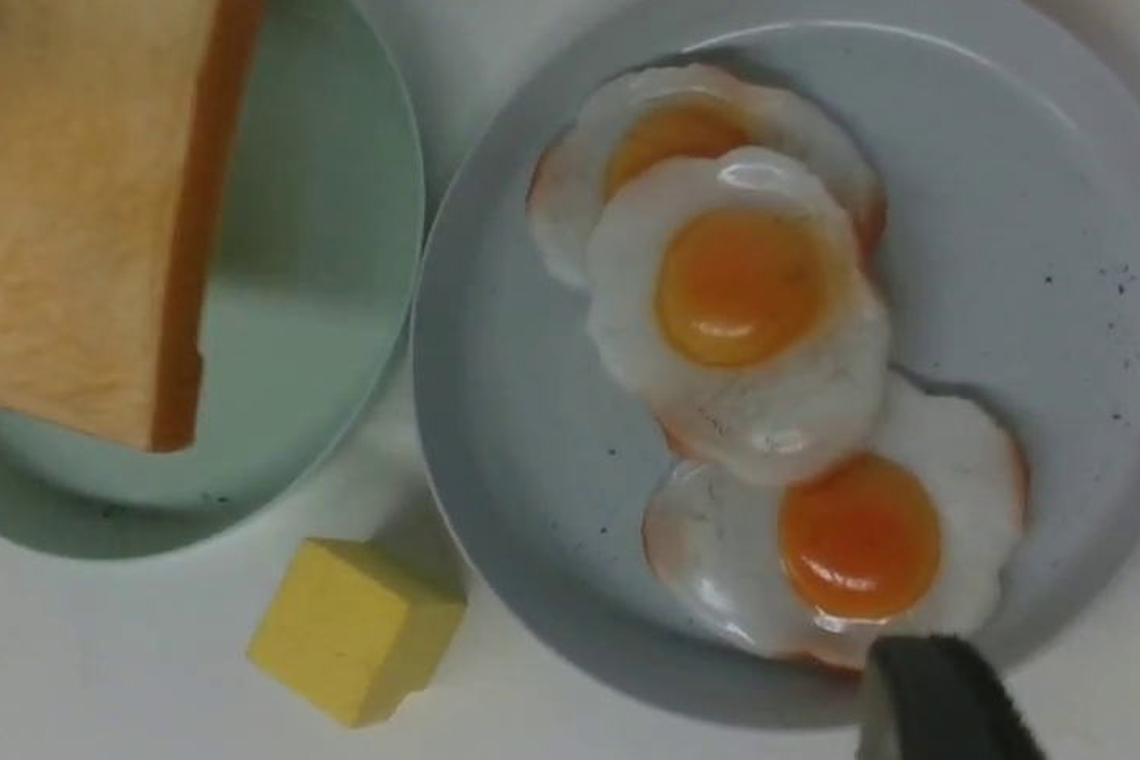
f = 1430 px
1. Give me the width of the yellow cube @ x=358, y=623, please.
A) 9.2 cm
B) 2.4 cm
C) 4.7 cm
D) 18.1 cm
C
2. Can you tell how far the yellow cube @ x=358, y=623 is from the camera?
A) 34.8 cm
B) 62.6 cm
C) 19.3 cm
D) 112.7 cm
A
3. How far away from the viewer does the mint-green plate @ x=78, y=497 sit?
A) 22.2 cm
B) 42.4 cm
B
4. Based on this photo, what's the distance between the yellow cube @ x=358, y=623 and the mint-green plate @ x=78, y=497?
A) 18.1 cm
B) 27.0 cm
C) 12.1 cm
C
